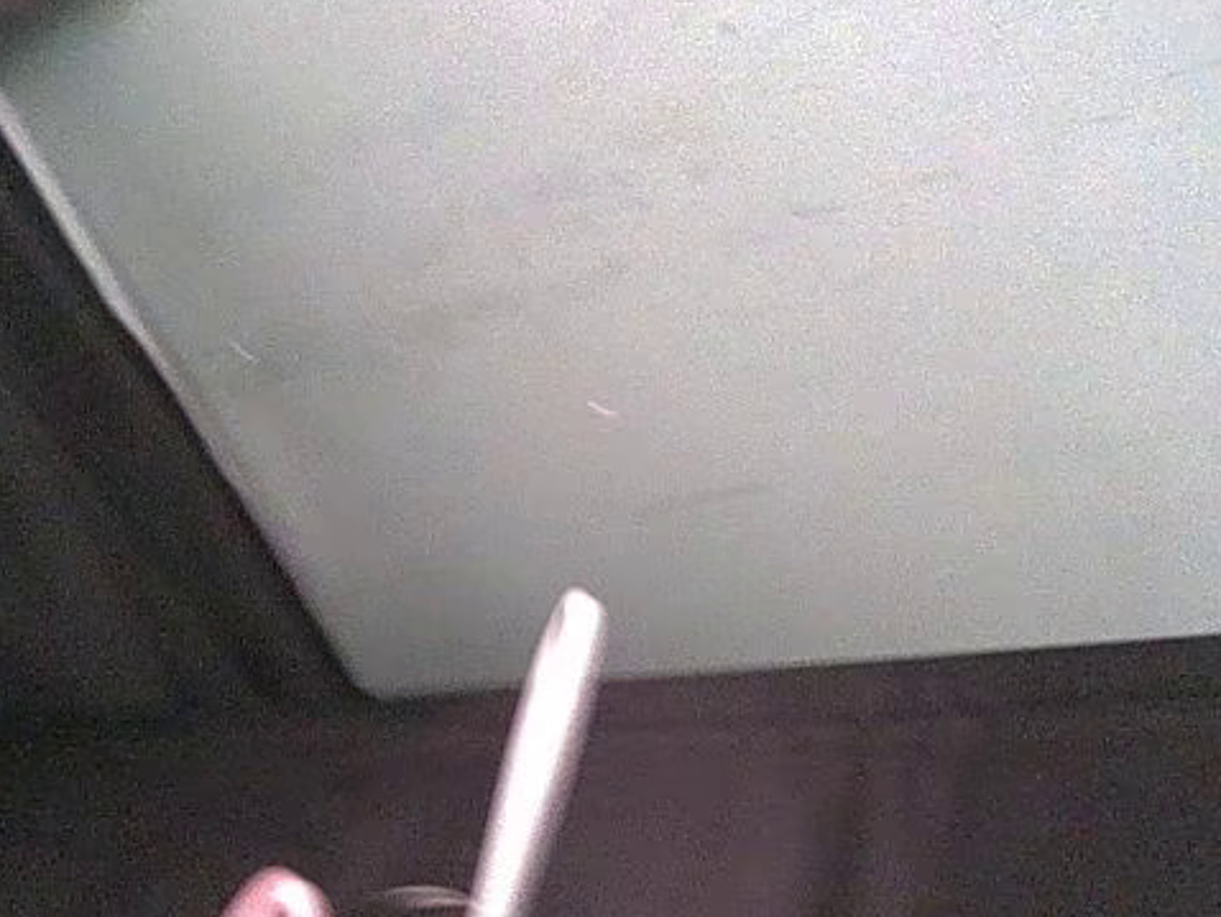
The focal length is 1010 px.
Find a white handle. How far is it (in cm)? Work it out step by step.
Pixel: (558, 698)
Edge pixels: (479, 871), (538, 888)
Apparent size = √((538 − 479)² + (888 − 871)²) = 61 px
Real size ≈ 1.4 cm
Distance = focal length × real size / apparent size = 1010 × 1.4 / 61 = 23.2 cm
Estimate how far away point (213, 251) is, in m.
0.857
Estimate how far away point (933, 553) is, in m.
0.730
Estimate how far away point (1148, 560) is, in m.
0.666
